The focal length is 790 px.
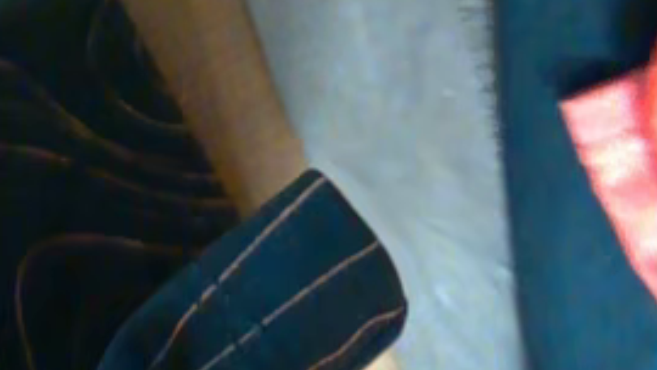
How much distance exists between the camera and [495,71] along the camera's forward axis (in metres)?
0.241

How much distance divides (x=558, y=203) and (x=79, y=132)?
0.139 m

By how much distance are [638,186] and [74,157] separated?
0.513 ft

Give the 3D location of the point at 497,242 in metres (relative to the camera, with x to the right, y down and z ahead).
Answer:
(0.048, 0.018, 0.246)

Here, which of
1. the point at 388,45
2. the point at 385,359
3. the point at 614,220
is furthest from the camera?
the point at 385,359

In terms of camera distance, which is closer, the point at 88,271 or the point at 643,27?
the point at 643,27

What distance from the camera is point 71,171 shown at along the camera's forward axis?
23.9cm

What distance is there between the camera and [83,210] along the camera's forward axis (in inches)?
9.48

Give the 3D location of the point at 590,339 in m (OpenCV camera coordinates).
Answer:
(0.070, 0.043, 0.228)

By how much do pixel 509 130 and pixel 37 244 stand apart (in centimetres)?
14.5

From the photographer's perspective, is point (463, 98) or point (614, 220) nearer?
point (614, 220)

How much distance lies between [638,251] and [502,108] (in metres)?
0.053

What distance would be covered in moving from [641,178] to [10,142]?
0.175 metres

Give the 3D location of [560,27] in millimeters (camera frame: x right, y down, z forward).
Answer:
(58, -40, 224)

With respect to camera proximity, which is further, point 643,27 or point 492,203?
point 492,203

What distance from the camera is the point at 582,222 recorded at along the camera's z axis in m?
0.224

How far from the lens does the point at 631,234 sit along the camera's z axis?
0.216 meters

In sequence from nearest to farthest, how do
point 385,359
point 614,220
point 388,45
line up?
point 614,220 < point 388,45 < point 385,359

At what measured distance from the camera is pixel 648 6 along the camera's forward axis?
0.718ft

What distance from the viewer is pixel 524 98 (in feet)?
0.756

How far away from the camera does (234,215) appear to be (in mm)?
249

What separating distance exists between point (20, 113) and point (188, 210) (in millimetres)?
60

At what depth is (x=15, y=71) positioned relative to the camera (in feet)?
0.762
